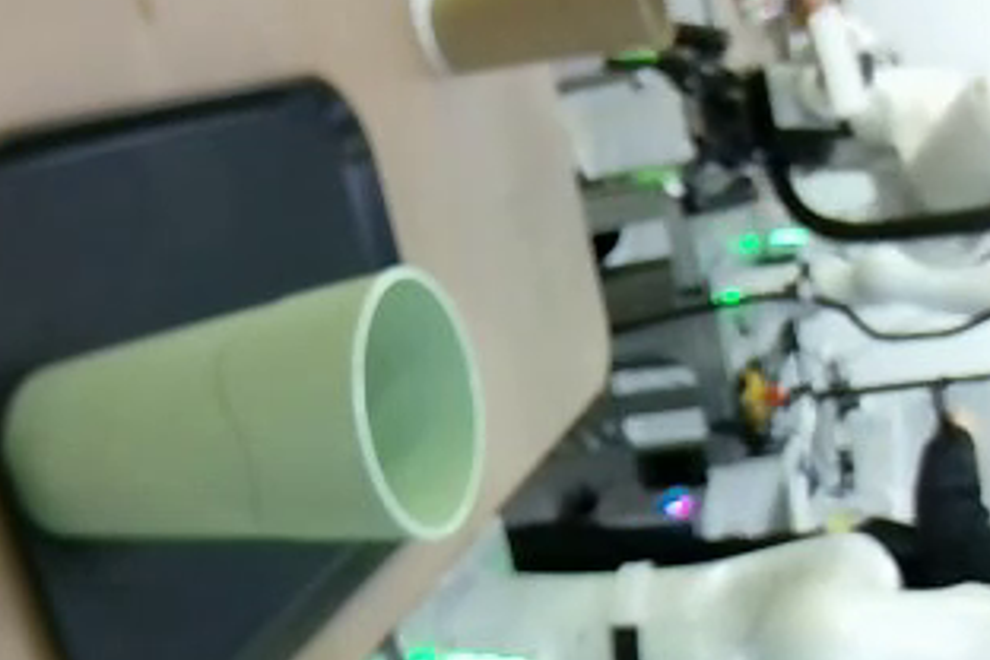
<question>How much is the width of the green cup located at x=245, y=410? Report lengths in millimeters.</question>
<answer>Probably around 75 mm.</answer>
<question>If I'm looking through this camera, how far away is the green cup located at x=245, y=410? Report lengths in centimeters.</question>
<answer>That's 34.3 cm.</answer>
